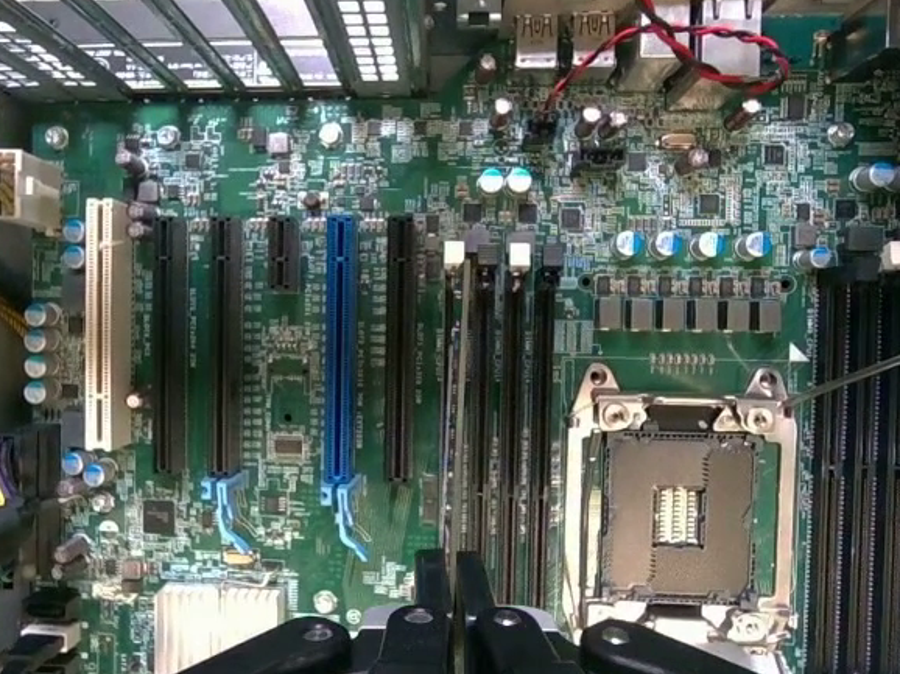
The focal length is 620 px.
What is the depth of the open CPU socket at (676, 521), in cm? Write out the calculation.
Physical span ≈ 7.8 cm
Opposite edges: (564, 519), (795, 525)
Span in the image = √((795 − 564)² + (525 − 519)²) = 231 px
Depth = focal length × physical span / span in the image = 620 × 7.8 / 231 = 20.9 cm
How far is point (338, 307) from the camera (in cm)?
20.9
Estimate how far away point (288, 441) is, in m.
0.218
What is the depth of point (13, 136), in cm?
21.9
